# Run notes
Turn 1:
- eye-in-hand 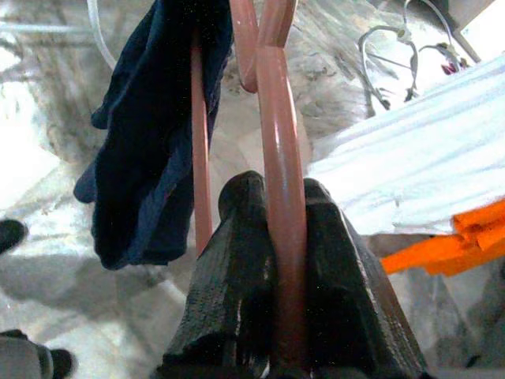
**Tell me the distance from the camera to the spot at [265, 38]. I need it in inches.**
3 inches.

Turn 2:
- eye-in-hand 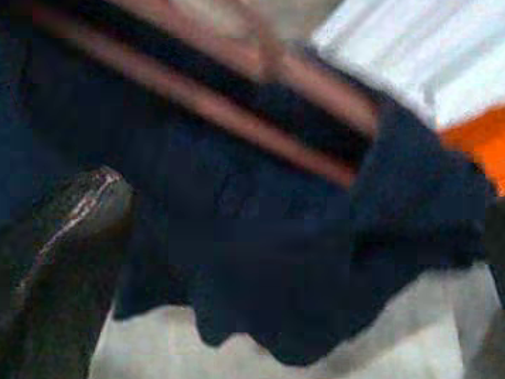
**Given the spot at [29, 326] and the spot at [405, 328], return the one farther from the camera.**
The spot at [405, 328].

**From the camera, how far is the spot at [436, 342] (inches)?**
39 inches.

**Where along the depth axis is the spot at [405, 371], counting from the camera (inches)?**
37 inches.

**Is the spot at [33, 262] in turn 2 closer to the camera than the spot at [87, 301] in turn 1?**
Yes.

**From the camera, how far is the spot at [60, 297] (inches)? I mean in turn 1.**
26 inches.

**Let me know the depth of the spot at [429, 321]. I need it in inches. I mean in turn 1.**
41 inches.

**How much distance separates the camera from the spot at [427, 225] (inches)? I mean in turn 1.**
29 inches.

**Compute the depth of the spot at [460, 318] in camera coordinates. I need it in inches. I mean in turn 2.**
40 inches.

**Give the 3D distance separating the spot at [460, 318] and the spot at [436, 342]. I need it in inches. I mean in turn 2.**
3 inches.

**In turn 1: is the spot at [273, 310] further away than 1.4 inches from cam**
Yes.

